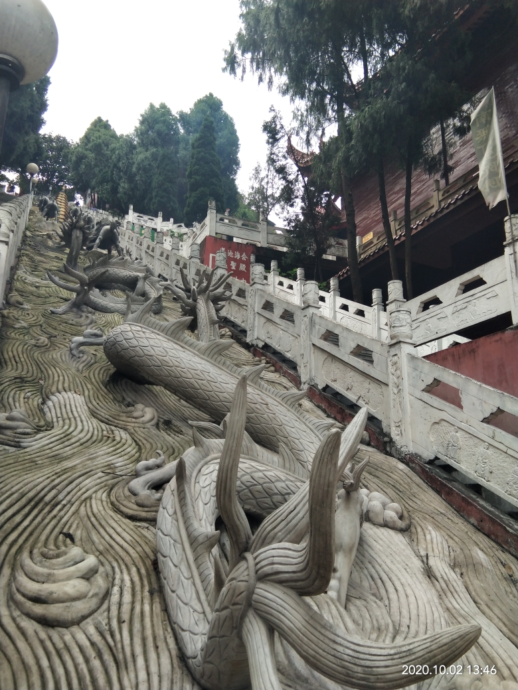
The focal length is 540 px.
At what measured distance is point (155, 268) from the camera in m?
14.4

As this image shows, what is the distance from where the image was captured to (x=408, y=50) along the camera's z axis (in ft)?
37.3

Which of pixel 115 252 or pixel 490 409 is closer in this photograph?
pixel 490 409

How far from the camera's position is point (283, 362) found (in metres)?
7.91

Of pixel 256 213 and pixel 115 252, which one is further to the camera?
pixel 256 213

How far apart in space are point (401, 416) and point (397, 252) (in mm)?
9536

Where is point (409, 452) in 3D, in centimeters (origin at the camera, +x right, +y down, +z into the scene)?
(146, 104, 521)

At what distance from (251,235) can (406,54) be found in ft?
29.1

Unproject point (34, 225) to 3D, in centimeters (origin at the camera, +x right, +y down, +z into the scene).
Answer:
(-718, -384, 1720)

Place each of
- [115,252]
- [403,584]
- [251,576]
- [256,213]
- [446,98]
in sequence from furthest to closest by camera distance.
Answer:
[256,213] > [115,252] > [446,98] > [403,584] > [251,576]

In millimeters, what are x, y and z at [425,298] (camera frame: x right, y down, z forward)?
(2360, -664, 7617)

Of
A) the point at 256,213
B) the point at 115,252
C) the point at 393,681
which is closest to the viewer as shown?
the point at 393,681

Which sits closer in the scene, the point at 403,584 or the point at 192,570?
the point at 192,570

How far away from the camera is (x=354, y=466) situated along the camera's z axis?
3969mm

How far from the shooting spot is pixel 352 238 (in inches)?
513

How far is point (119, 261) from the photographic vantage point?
9.66 metres

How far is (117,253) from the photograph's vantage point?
48.6 feet

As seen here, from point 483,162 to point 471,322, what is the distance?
3.89 m

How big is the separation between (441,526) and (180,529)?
2.25m

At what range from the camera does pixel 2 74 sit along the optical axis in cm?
332

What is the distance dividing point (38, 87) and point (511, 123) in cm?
2342

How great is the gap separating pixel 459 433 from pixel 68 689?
3688 millimetres

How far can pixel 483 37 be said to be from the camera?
12.5 m
